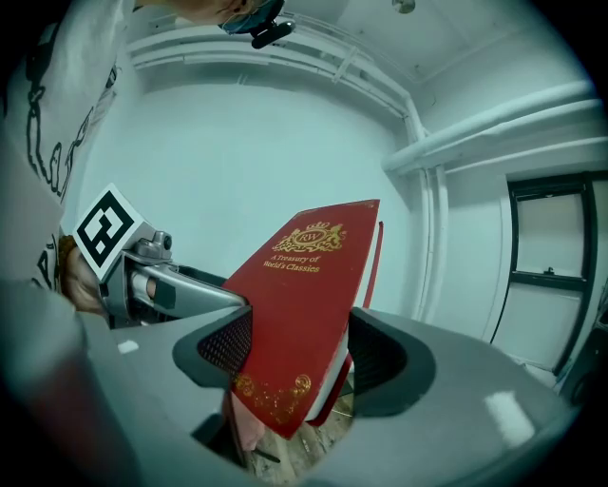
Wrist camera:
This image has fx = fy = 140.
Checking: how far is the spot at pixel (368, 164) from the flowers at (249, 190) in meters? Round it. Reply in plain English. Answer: I don't see any flowers in this image.
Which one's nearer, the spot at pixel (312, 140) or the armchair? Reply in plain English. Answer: I can't tell, because I don't see any armchair.
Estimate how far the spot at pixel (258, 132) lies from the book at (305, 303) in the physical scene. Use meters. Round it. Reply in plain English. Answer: My estimate is 1.41 m.
